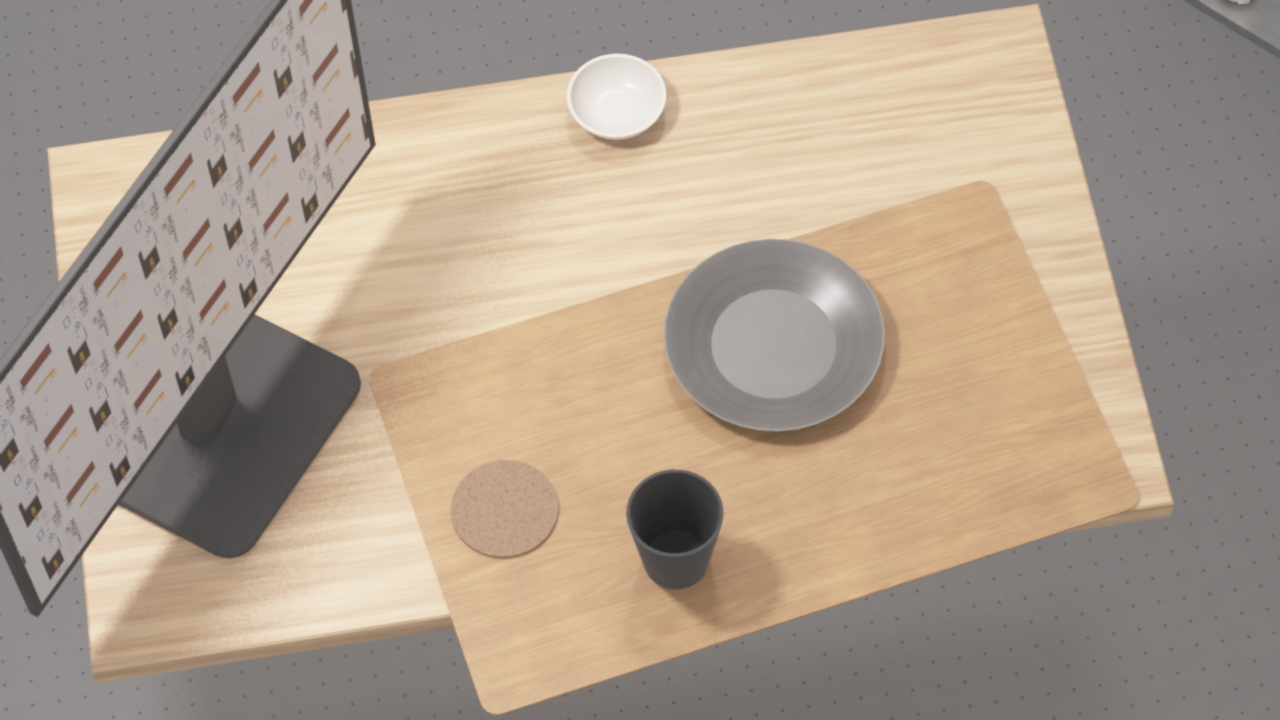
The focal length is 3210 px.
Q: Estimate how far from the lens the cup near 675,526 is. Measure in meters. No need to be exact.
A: Approximately 2.8 m
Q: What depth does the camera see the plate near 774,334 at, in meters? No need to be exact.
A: Approximately 2.9 m
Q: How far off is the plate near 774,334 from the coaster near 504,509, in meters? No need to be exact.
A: Approximately 0.3 m
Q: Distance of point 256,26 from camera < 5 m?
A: Yep
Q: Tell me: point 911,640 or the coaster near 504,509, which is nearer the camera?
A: The coaster near 504,509
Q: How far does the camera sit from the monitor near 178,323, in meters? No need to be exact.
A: Approximately 2.7 m
